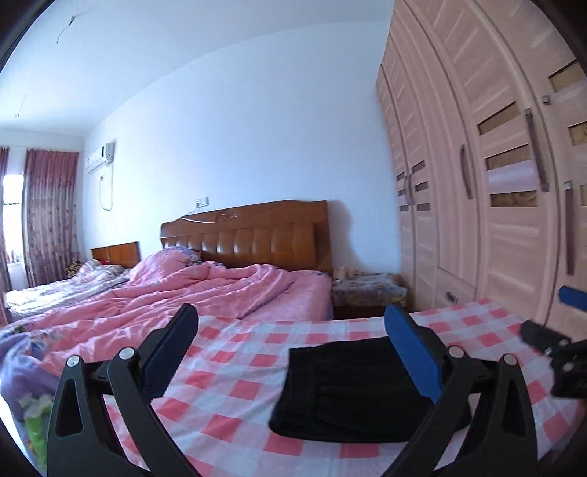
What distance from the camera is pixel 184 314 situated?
9.4cm

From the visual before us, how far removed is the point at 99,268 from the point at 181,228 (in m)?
1.569

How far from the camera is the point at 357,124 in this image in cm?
175.0

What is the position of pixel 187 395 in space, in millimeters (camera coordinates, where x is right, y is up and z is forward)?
(-217, -314, 346)

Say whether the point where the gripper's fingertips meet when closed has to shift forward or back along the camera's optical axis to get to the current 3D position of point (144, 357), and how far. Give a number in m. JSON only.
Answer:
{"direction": "back", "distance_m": 0.068}

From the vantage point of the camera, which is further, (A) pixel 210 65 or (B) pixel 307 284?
(A) pixel 210 65

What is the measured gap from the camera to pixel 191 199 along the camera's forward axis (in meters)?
2.153

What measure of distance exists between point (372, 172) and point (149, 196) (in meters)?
2.440

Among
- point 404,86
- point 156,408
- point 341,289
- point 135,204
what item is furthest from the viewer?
point 135,204

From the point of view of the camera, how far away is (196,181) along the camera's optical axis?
6.953ft

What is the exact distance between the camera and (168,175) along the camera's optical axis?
86.09 inches

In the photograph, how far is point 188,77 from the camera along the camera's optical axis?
201.0 cm

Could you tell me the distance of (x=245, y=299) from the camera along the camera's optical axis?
112.7cm

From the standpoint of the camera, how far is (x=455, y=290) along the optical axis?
827 mm

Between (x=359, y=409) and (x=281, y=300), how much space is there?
3.174ft

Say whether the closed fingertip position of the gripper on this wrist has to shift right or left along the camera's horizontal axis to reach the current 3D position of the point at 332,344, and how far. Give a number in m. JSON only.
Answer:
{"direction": "right", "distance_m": 0.077}

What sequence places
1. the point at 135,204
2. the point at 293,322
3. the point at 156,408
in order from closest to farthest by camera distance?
the point at 156,408 → the point at 293,322 → the point at 135,204

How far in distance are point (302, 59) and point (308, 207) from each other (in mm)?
1588

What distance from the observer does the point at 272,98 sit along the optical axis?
1.871 meters

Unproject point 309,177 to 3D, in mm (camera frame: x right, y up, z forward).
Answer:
(138, 561, 1893)

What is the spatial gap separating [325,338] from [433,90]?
1118mm

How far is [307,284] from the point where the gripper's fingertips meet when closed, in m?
1.326

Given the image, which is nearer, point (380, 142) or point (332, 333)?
point (332, 333)

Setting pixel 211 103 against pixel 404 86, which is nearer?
pixel 404 86

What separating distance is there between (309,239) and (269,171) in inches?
28.62

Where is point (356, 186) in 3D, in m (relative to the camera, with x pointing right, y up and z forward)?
(0.532, 0.472, 1.820)

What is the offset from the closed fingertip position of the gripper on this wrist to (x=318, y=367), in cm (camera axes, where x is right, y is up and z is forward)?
(4.5, -18.0, 21.2)
